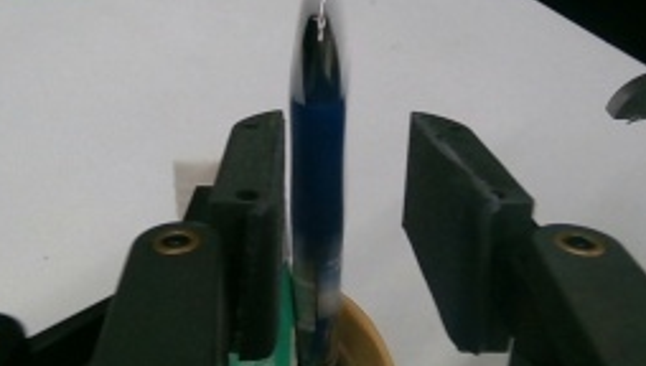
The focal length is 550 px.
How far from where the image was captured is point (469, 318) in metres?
0.09

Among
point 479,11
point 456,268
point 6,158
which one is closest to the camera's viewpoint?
point 456,268

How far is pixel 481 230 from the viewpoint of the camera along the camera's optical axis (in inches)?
3.17

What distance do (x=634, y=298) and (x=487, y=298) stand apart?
2.2 cm

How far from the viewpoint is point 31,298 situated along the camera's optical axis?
206 mm

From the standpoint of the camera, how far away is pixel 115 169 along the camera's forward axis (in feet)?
0.83

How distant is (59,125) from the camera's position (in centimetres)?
26.1

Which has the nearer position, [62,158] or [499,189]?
[499,189]

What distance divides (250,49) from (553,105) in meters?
0.19

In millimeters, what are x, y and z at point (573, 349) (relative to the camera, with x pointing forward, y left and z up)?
(61, -27, -18)

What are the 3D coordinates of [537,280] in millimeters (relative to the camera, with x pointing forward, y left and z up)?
(71, -27, -12)

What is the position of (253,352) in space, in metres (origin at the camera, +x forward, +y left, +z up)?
(0.080, 0.010, -0.024)

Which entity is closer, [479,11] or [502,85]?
[502,85]

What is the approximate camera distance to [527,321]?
75mm

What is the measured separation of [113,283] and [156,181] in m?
0.05

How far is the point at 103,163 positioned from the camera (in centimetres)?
25.2

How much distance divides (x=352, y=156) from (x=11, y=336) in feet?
0.77

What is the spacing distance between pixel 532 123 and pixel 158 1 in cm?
24.3

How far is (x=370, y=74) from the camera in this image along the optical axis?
334 mm

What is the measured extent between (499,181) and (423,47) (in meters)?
0.30

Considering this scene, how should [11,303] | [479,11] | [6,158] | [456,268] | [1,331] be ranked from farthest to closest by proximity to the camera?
1. [479,11]
2. [6,158]
3. [11,303]
4. [456,268]
5. [1,331]

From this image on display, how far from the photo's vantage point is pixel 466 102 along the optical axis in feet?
1.10

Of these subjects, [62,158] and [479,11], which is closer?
[62,158]
